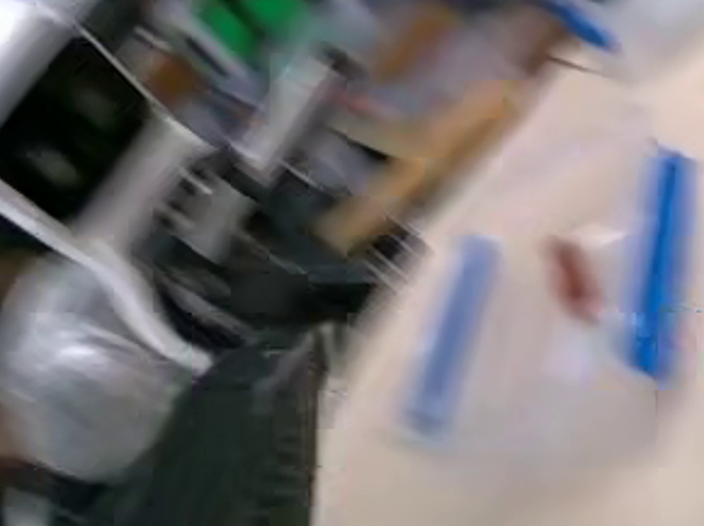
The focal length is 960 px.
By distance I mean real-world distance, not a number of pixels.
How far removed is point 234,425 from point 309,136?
230 mm

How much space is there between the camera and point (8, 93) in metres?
0.242

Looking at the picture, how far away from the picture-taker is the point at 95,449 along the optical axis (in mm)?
366

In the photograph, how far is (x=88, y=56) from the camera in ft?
0.820

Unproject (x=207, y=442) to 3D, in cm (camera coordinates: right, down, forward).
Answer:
(-1.1, 1.4, 7.7)

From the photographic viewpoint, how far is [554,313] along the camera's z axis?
1.793 feet

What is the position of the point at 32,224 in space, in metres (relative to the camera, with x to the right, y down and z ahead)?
(-0.079, -0.010, 0.253)

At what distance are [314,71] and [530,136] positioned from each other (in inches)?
19.71

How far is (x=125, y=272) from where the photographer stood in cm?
26.5

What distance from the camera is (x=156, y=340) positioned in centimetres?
26.6

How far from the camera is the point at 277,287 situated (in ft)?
0.851

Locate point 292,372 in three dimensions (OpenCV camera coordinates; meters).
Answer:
(-0.005, 0.010, 0.088)

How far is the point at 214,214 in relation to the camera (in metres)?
0.259

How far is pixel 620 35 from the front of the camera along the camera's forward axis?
678 millimetres
